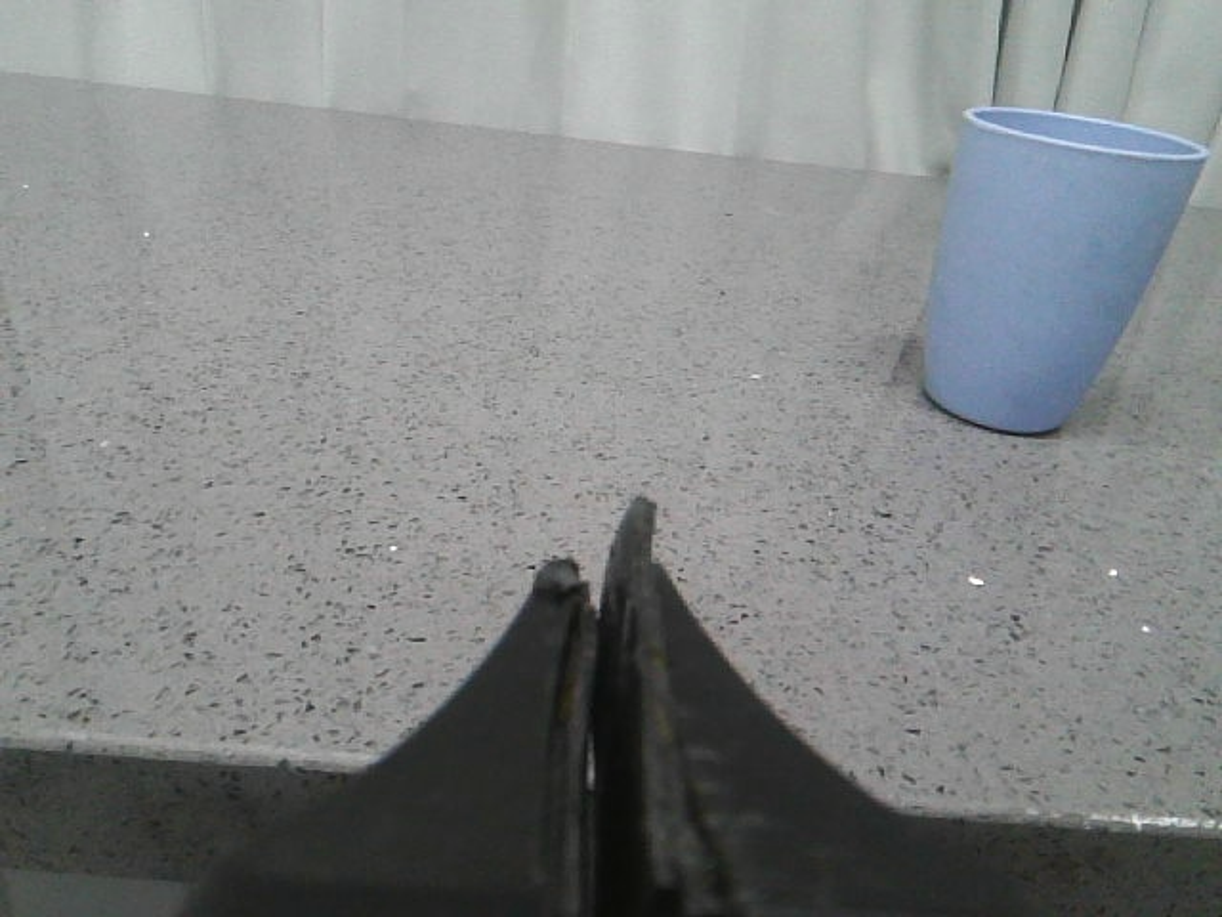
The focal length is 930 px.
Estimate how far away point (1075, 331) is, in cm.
32.4
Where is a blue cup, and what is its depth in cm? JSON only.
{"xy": [1049, 268], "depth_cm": 31.3}
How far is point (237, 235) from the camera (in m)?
0.461
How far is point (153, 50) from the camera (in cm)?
74.0
